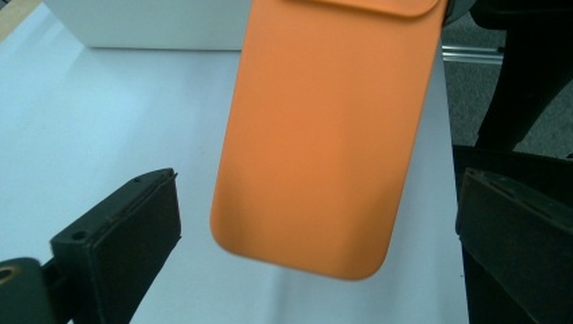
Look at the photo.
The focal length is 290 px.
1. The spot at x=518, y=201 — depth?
Roughly 74 millimeters.
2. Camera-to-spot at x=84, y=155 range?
Roughly 251 millimeters.
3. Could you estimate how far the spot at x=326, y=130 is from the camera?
Roughly 102 millimeters.
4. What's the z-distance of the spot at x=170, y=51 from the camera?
Roughly 310 millimeters.
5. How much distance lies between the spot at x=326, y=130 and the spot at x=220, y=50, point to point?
Roughly 242 millimeters.
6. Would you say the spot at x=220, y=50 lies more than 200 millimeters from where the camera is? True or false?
True.
